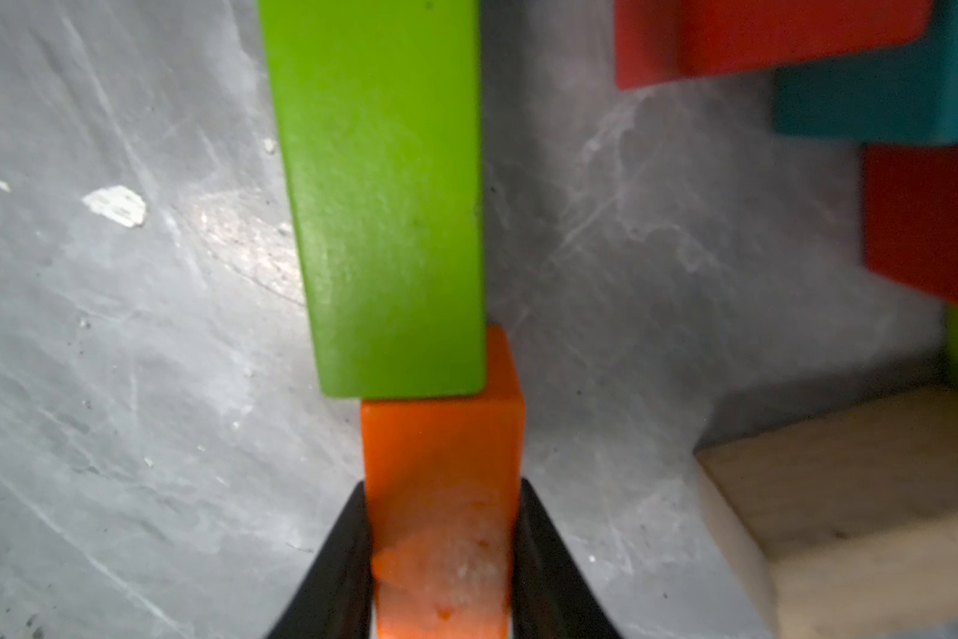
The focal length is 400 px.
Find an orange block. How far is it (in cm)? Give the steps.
Location: (442, 448)
Opposite edges: (365, 484), (520, 484)
Span in the image = 520 - 365 = 155 px
Physical span ≈ 3.0 cm
Depth = focal length * physical span / span in the image = 400 * 3.0 / 155 = 7.7 cm
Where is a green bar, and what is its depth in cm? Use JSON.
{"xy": [407, 305], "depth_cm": 6.6}
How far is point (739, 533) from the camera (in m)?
0.095
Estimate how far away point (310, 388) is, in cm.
10.6
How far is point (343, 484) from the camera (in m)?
0.116
